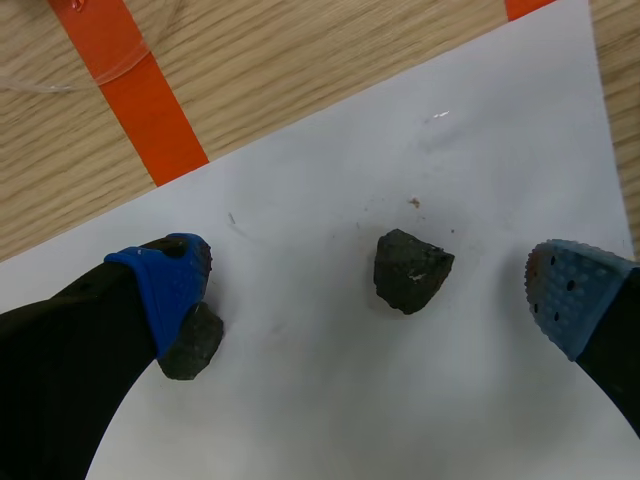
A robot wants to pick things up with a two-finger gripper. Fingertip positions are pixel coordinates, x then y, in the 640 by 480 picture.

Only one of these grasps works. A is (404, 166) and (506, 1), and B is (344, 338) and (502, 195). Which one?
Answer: B

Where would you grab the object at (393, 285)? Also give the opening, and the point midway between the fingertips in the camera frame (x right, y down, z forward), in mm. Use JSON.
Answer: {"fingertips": [[342, 288], [482, 234]], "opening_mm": 49, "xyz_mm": [28, 5, 129]}

